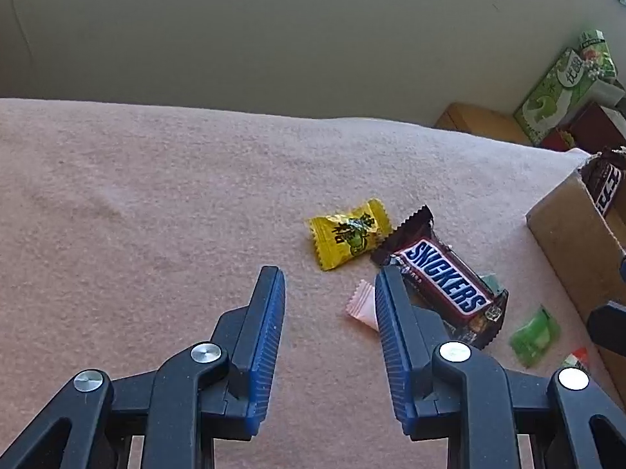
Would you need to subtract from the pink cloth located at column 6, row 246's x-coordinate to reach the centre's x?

No.

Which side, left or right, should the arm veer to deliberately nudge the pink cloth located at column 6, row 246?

Left.

